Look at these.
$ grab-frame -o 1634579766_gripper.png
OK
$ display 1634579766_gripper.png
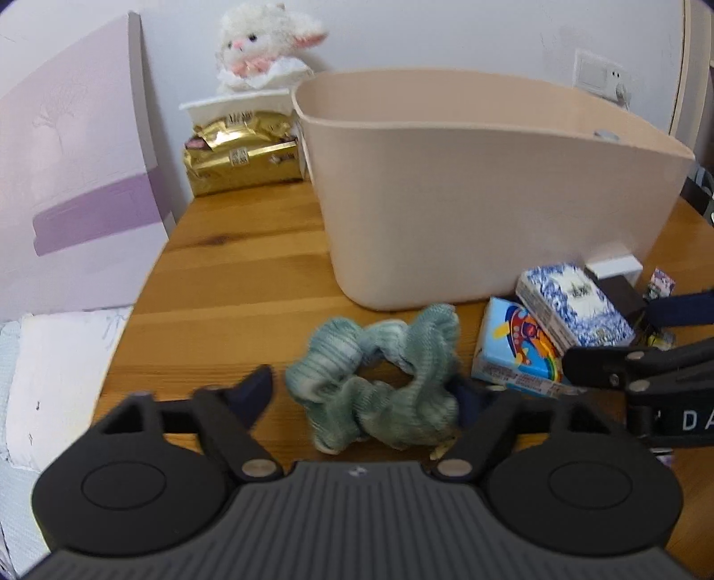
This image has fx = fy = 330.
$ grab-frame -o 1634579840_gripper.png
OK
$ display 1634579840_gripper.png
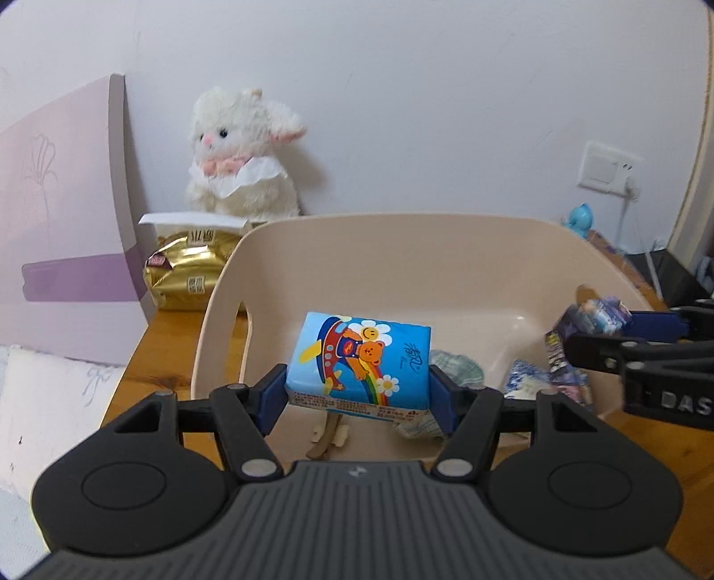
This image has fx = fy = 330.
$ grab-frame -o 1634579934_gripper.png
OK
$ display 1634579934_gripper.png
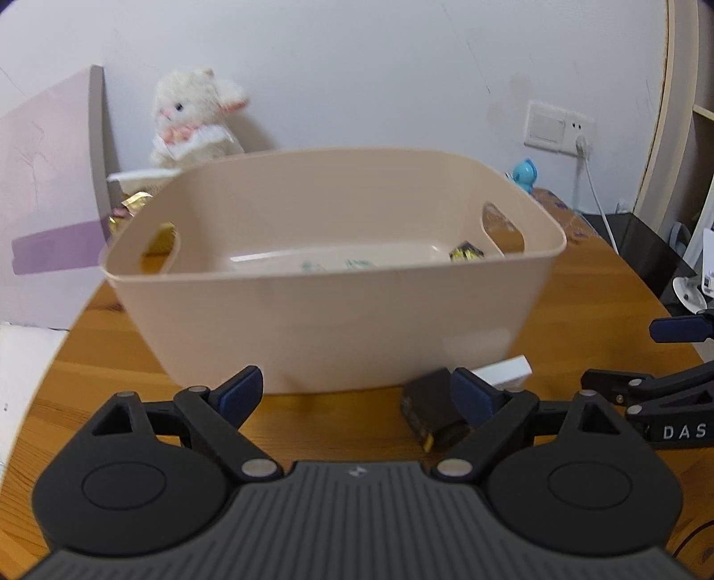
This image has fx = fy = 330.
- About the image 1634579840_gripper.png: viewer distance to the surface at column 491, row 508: 0.047 metres.
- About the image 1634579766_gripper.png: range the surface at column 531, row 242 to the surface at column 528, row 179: 0.046 metres.
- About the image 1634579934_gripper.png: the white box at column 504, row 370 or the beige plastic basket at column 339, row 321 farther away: The white box.
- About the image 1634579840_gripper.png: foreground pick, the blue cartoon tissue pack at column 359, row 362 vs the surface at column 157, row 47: The blue cartoon tissue pack at column 359, row 362.
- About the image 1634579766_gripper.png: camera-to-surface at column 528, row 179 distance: 0.137 metres.
